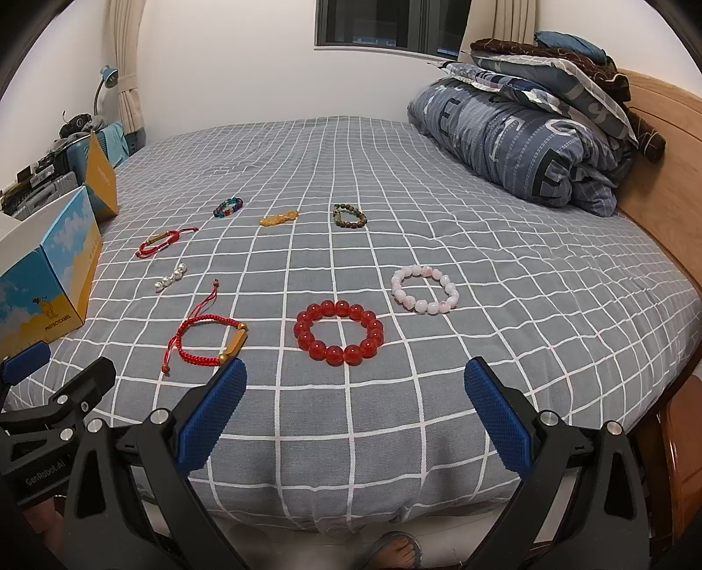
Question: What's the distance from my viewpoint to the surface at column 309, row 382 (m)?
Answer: 0.180 m

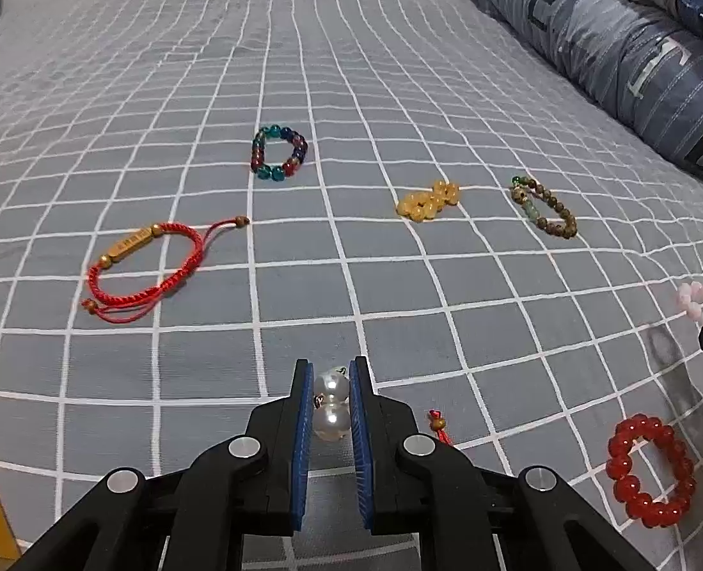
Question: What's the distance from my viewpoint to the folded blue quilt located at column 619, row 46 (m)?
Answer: 0.489 m

